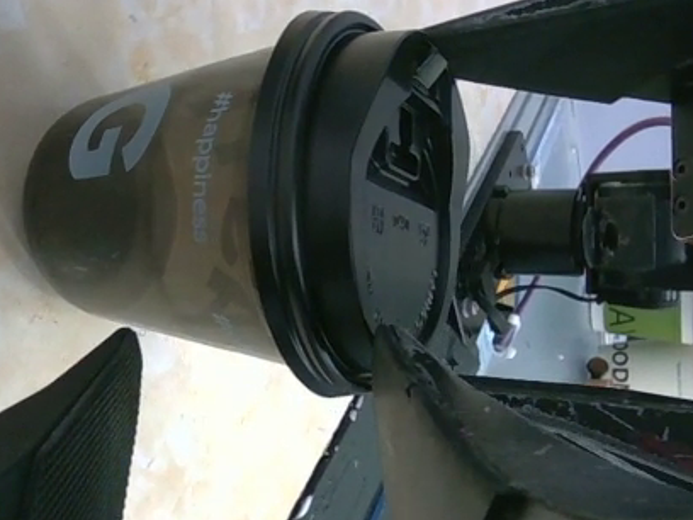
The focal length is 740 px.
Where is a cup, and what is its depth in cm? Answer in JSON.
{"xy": [245, 187], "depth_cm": 14.7}
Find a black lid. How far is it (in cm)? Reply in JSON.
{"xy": [360, 175], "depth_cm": 14.4}
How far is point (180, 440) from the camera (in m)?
0.27
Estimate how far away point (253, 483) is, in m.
0.31
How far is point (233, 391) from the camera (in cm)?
29.4
